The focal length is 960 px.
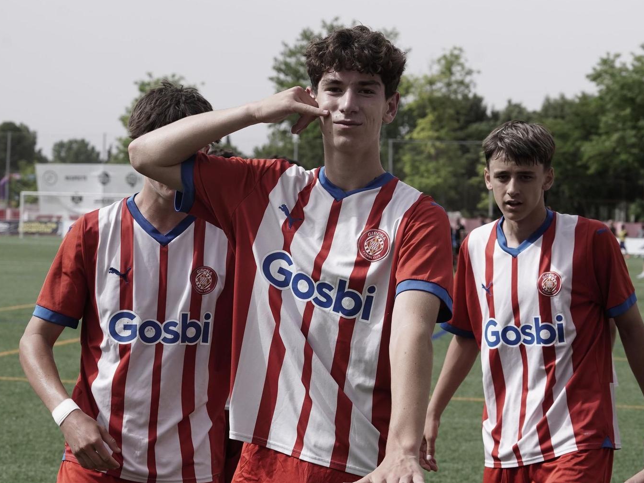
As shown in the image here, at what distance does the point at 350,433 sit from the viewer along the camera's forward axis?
2.57 metres

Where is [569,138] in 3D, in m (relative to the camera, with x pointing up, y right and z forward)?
(6.30, 15.23, 59.48)

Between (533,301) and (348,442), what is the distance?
6.00 feet

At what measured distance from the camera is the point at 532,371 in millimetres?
4085

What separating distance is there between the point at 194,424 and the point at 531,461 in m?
1.48

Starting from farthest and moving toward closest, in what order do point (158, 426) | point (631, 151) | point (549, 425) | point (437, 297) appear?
point (631, 151) > point (549, 425) > point (158, 426) > point (437, 297)

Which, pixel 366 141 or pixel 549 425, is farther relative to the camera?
pixel 549 425

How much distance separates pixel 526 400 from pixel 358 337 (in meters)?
1.71

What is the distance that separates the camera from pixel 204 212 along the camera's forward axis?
2763mm

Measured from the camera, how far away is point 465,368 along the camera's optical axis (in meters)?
4.47

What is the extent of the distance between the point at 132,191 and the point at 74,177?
610 cm

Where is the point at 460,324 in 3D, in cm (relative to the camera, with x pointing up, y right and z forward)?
(-39, 64, 448)

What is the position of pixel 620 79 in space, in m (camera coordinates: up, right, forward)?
(8.97, 16.50, 53.60)

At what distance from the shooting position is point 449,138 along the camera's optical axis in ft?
197

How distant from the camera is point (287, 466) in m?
2.57

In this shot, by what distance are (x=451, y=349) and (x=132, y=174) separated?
175 feet

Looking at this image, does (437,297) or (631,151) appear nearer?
(437,297)

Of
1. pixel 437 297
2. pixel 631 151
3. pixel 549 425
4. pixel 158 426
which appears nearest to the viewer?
pixel 437 297

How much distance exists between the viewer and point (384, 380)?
2.58 meters

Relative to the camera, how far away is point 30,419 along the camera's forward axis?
27.5ft

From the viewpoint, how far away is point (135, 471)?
311 cm

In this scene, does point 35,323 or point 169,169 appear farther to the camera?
point 35,323

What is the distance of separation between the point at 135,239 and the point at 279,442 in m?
1.07
